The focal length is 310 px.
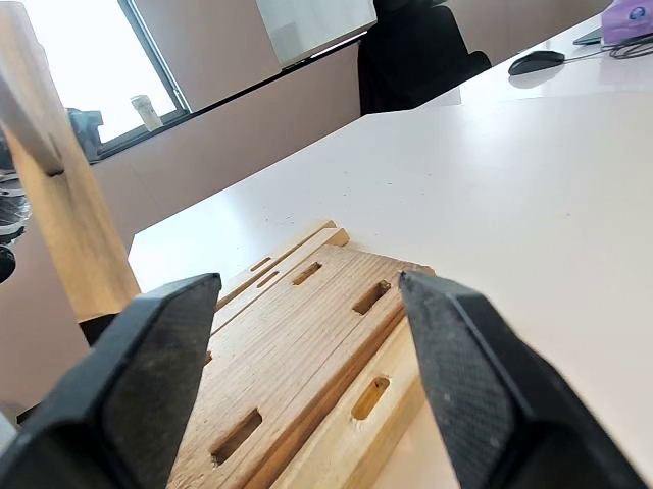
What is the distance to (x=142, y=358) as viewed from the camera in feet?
0.200

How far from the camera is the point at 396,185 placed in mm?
453

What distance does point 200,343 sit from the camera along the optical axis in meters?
0.087

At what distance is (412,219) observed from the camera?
36.0 cm

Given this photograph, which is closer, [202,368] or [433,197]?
[202,368]

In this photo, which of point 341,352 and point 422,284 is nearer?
point 422,284

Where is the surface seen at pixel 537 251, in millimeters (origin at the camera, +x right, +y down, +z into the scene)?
(173, -9, 249)

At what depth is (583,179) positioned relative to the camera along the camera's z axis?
0.978 ft

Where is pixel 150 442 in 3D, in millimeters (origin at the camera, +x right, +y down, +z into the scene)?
(-34, 36, 62)

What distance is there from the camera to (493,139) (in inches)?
17.72

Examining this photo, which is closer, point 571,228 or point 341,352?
point 341,352

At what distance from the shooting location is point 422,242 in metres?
0.315

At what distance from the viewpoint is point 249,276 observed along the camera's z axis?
0.334 m

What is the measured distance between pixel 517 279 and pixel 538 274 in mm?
14

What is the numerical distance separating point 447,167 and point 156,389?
0.454 metres

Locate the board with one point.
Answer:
(297, 357)

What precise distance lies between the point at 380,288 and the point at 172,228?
62.0 centimetres

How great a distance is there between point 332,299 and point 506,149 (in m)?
0.336
